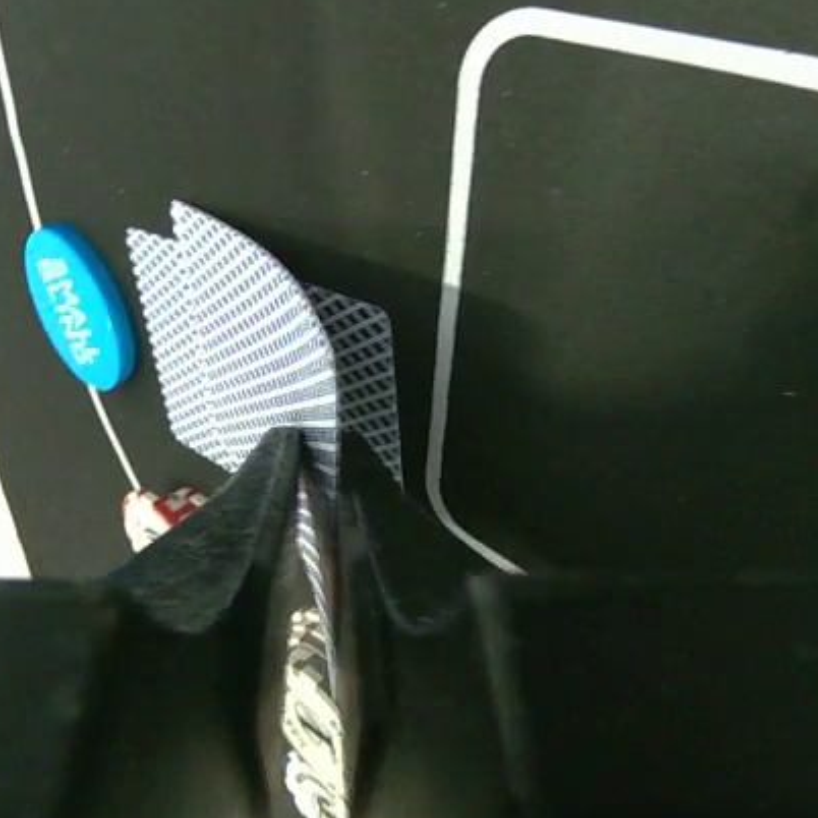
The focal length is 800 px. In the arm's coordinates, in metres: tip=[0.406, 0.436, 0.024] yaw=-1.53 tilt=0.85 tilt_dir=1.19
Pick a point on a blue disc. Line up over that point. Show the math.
Blue disc: pixel (84, 322)
Spot straight below the gripper: (319, 443)
Offset right in the image ~ -0.103 m
Offset up in the image ~ -0.019 m, after correcting for the viewing angle (in raw pixels, the point is above the landing spot)
Image right, in the arm's axes = (cos(yaw), sin(yaw)) = (cos(-1.53), sin(-1.53)) = (0.041, -0.999)
Image up, in the arm's axes = (-sin(yaw), cos(yaw)) = (0.999, 0.041)
Move = offset right * image right + offset up * image up = -0.103 * (0.041, -0.999) + (-0.019) * (0.999, 0.041) = (-0.023, 0.102) m
Goal = tip + move = (0.406, 0.436) + (-0.023, 0.102) = (0.383, 0.538) m
Length of the move = sqrt((-0.023)**2 + 0.102**2) = 0.105 m
Lined up before the move (within 0.02 m)? 0.105 >= 0.02, so no
